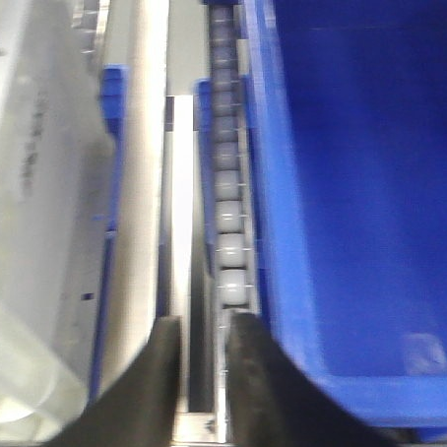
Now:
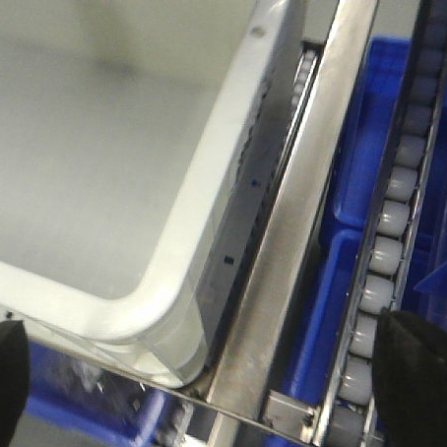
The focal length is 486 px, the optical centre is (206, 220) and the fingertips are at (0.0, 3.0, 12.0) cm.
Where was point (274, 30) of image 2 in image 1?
[12, 46]
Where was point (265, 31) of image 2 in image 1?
[5, 52]
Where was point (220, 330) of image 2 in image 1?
[94, 366]
